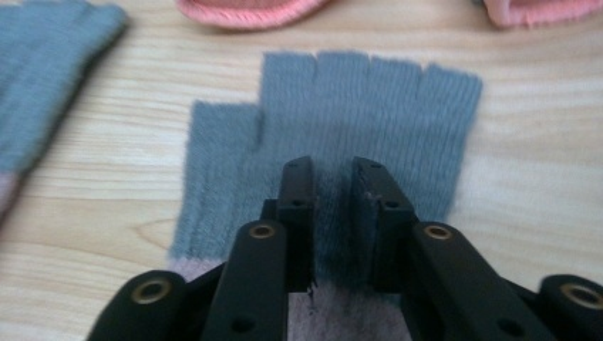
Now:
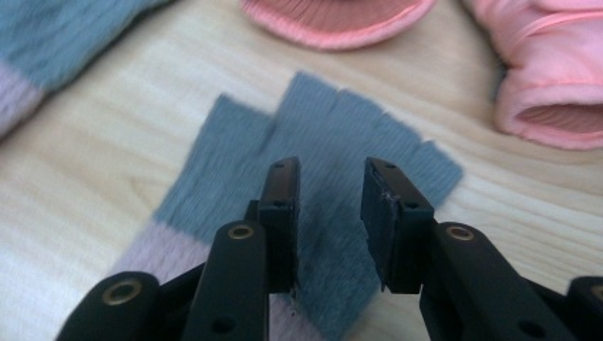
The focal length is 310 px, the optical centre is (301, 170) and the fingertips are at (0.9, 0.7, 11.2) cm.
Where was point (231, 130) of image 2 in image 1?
[219, 133]
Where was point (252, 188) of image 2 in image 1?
[265, 184]
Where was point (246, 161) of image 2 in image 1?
[248, 158]
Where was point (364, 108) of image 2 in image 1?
[348, 61]
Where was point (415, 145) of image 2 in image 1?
[418, 74]
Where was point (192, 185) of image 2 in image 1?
[200, 205]
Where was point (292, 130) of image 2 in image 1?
[282, 109]
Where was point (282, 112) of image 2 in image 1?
[265, 97]
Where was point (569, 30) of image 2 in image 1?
out of view
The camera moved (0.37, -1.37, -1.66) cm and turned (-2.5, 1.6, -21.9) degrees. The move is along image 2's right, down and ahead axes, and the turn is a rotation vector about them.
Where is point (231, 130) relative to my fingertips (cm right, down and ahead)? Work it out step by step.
Match in image 1: (219, 133)
Lens distortion: small
With the camera's turn undone = (219, 133) rotated by (2.5, -1.6, 21.9) degrees = (232, 89)
Disparity in y = 89 - 130 = -41 px
Pixels from centre = 89 - 170 = -81 px
Depth = (focal length * move down - pixels from centre * move ahead) / disparity = (310 * (-1.37) - (-81) * (-1.66)) / (-41) = (-424.7 - 134.46) / (-41) = -559.16 / (-41) = 13.6 cm
Right of the camera = (x - centre x) * depth / focal length = (231 - 301) * 13.6 / 310 = -3.1 cm
Down from the camera = (y - centre y) * depth / focal length = (130 - 170) * 13.6 / 310 = -1.8 cm
From the fingertips = (right, down, depth) - fingertips = (-3.1, -1.8, 13.6) - (0.9, 0.7, 11.2) = (-4.0, -2.5, 2.4) cm
Is that point where the fingertips would close? no
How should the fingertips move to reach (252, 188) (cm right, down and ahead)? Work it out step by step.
Match in image 1: (265, 184)
Lens distortion: small
With the camera's turn undone = (265, 184) rotated by (2.5, -1.6, 21.9) degrees = (256, 155)
Disparity in y = 155 - 188 = -33 px
Pixels from centre = 155 - 170 = -15 px
Depth = (focal length * move down - pixels from centre * move ahead) / disparity = (310 * (-1.37) - (-15) * (-1.66)) / (-33) = (-424.7 - 24.9) / (-33) = -449.6 / (-33) = 13.6 cm
Right of the camera = (x - centre x) * depth / focal length = (252 - 301) * 13.6 / 310 = -2.1 cm
Down from the camera = (y - centre y) * depth / focal length = (188 - 170) * 13.6 / 310 = 0.8 cm
From the fingertips = (right, down, depth) - fingertips = (-2.1, 0.8, 13.6) - (0.9, 0.7, 11.2) = (-3.0, 0.1, 2.4) cm
Is that point where the fingertips would close? no
